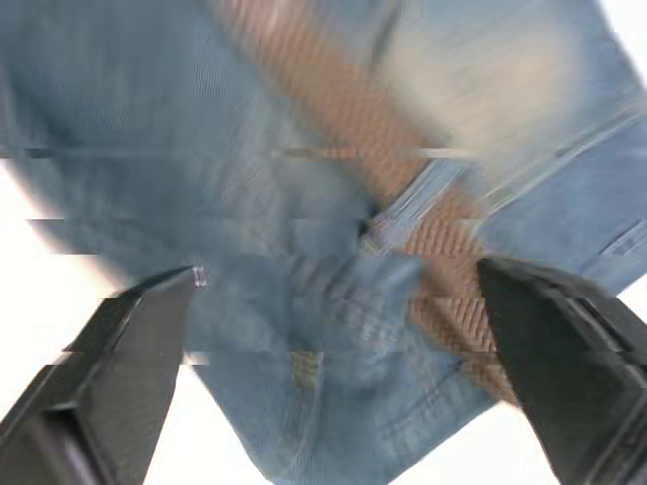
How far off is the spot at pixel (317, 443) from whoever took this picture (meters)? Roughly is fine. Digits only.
0.17
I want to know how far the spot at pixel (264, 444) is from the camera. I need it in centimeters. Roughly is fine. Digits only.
17
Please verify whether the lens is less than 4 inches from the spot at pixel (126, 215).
no
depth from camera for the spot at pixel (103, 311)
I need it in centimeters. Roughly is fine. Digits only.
7
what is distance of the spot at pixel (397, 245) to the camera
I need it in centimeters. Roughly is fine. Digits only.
16
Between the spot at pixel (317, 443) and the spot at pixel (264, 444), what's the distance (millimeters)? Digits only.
24
